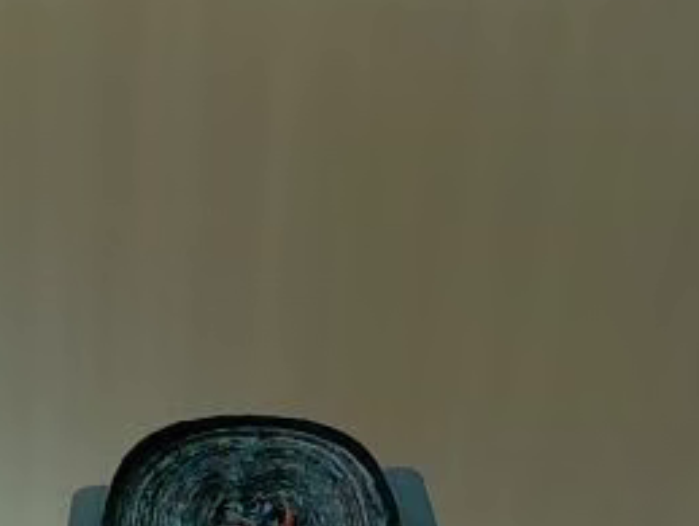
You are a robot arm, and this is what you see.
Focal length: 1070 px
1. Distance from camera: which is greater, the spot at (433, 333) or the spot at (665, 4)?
spot at (433, 333)
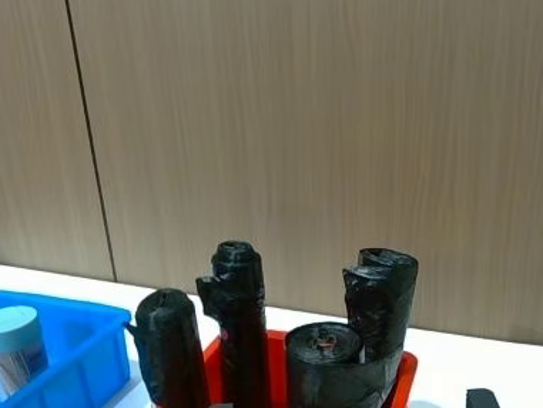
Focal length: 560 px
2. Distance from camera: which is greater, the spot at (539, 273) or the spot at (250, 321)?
spot at (539, 273)
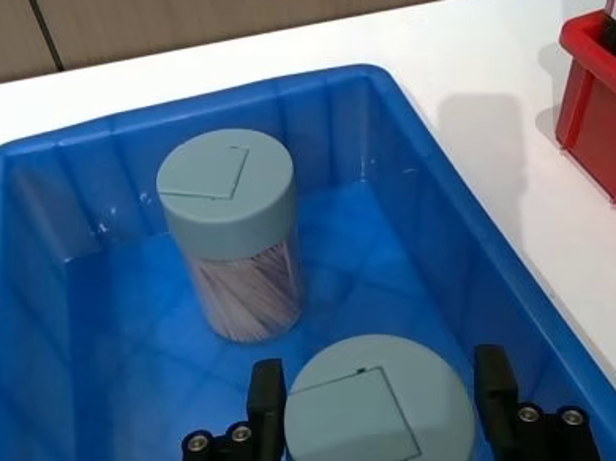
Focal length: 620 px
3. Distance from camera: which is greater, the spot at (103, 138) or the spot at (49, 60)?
spot at (49, 60)
